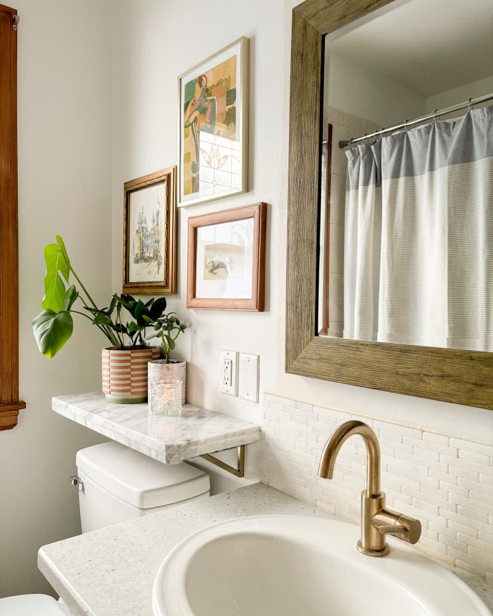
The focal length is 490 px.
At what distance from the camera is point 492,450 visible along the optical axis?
0.73m

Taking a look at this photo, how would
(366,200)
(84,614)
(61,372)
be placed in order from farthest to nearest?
(61,372)
(366,200)
(84,614)

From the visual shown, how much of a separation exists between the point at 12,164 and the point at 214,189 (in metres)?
0.77

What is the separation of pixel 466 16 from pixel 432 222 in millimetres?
321

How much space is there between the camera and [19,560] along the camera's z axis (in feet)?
5.27

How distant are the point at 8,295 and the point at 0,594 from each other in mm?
956

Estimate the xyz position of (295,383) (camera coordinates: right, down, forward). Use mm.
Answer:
(107, 165, 1074)

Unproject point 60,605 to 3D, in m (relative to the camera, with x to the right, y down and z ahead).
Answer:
(-0.47, 0.75, 1.25)

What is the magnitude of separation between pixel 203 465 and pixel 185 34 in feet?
4.09

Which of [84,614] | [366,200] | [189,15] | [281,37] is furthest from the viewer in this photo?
[189,15]

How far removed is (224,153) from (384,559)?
969 millimetres

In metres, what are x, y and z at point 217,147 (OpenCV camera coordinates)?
(-0.07, -0.42, 1.28)

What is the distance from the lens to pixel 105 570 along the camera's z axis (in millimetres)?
755

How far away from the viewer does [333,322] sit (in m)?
0.97

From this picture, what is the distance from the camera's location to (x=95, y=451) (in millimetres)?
1457

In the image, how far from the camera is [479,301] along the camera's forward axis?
0.74m

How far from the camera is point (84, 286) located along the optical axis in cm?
178

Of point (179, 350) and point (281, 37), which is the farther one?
point (179, 350)

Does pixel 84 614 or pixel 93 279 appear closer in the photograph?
pixel 84 614

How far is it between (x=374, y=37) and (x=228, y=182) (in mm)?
477

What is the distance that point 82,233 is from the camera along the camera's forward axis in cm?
177

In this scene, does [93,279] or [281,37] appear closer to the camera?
[281,37]

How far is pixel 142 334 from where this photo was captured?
1.64 m
